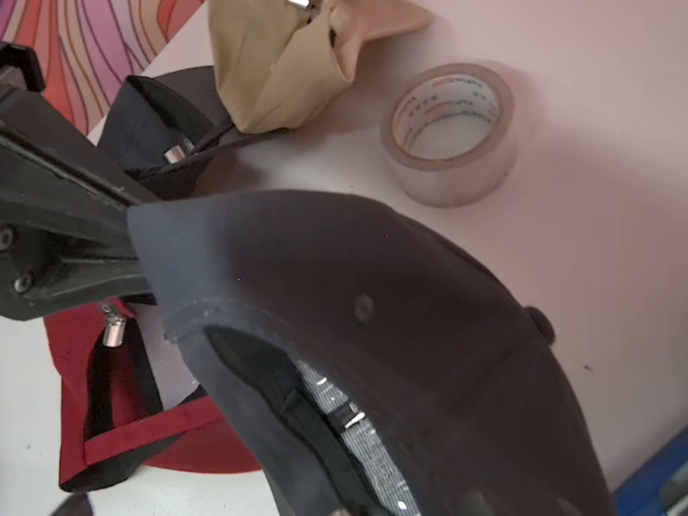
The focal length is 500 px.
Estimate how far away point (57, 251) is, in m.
0.18
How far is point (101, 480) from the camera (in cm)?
39.3
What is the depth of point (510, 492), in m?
0.13
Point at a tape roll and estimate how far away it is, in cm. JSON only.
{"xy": [445, 130], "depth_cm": 43.4}
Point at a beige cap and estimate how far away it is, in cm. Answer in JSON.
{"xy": [311, 71], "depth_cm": 40.4}
